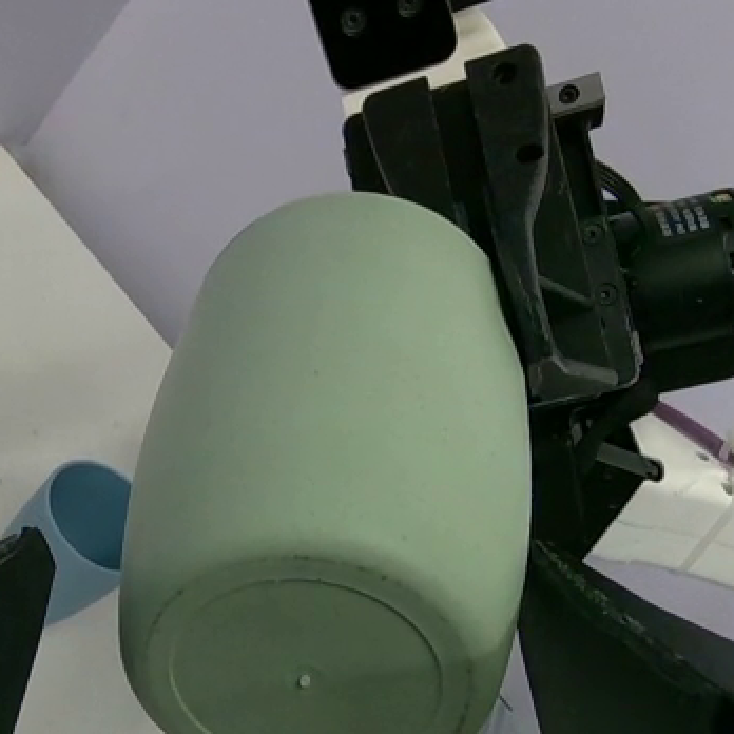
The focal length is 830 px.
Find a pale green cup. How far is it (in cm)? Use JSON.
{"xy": [330, 509], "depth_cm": 10.4}
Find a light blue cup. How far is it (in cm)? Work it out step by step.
Pixel: (76, 509)
Opposite edges: (53, 474), (106, 593)
Apparent span = √((106 - 53)² + (593 - 474)²) = 130 px
Physical span ≈ 7.8 cm
Depth = focal length × physical span / apparent span = 830 × 7.8 / 130 = 49.8 cm
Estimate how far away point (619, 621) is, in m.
0.103
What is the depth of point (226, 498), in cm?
10.8
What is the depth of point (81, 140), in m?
0.841
